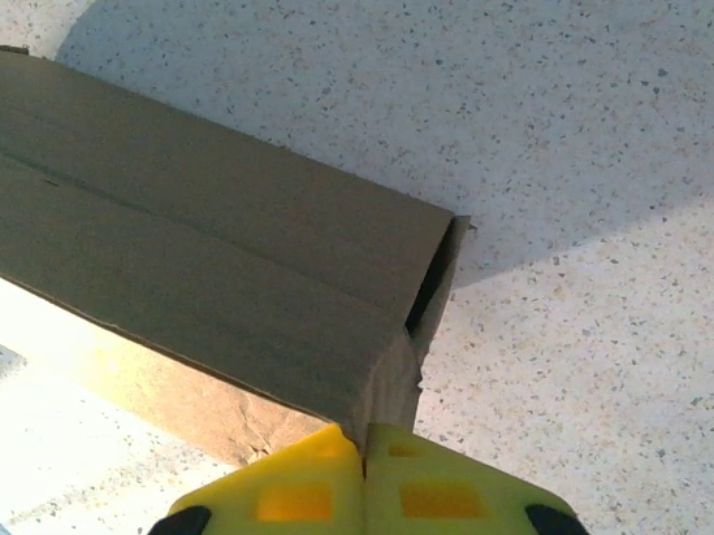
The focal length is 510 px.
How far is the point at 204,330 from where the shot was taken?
120mm

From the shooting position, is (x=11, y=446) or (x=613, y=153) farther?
(x=11, y=446)

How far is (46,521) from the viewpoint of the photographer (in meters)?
0.334

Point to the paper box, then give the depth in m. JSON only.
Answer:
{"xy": [200, 283], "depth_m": 0.138}

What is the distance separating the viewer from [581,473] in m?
0.267

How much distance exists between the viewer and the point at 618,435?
26.3 cm

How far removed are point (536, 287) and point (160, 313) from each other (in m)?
0.201

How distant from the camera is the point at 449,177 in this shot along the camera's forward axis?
27.2 cm

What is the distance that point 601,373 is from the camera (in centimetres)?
26.2

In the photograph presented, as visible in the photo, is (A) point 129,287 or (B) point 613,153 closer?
(A) point 129,287

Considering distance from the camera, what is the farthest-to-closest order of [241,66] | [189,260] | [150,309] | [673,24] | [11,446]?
[11,446]
[241,66]
[673,24]
[189,260]
[150,309]

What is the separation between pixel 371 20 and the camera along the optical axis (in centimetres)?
27.5

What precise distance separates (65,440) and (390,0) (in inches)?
13.15

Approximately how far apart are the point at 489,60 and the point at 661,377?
186 mm

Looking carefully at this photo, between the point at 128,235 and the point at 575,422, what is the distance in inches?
9.23

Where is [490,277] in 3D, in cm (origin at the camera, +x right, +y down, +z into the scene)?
(7.1, 0.5, 27.1)

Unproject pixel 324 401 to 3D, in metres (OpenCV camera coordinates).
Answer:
(-0.006, 0.026, 0.100)

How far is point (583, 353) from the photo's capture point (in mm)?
264
